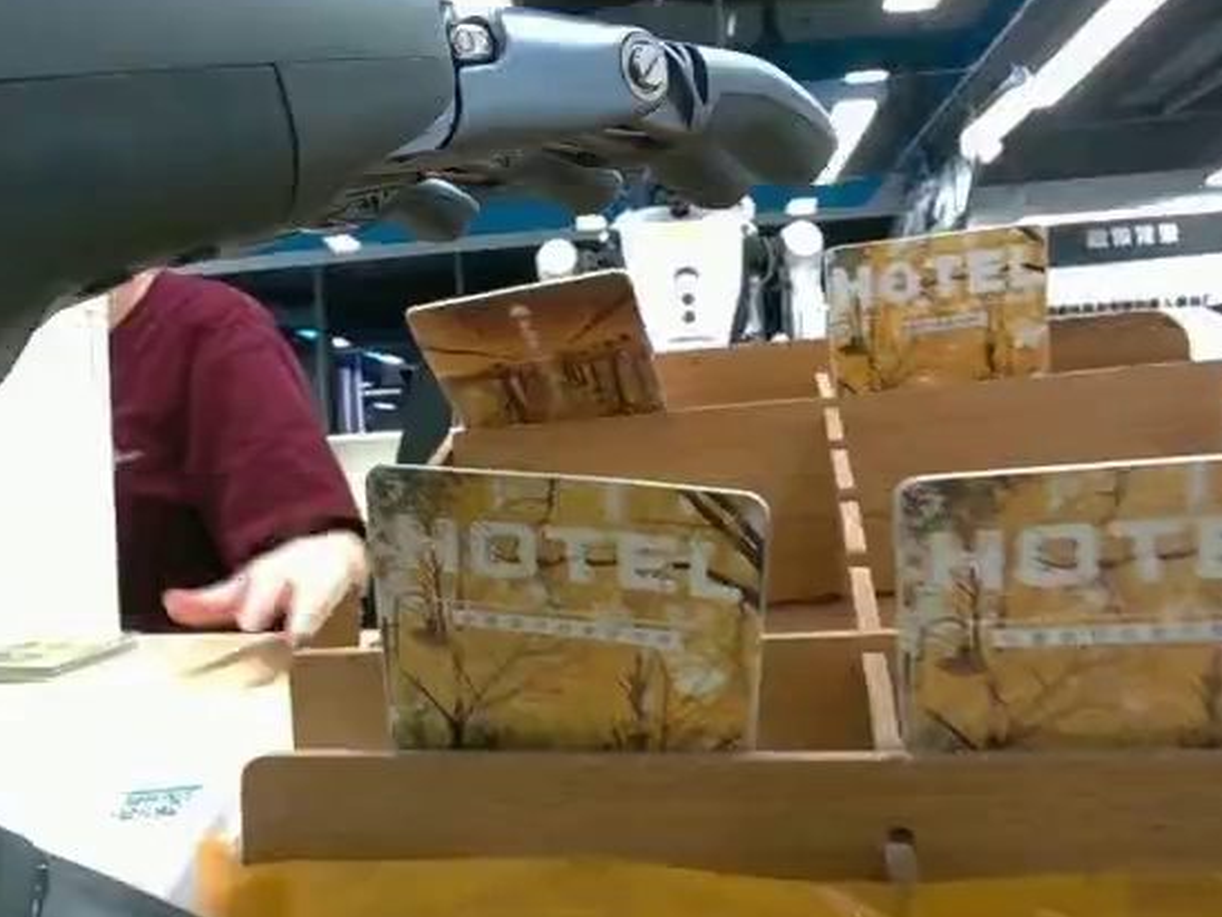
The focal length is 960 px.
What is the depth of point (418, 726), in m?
0.129
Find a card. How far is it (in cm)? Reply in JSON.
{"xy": [567, 587], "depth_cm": 11.8}
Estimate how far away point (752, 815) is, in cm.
11.6
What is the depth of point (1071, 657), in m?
0.109
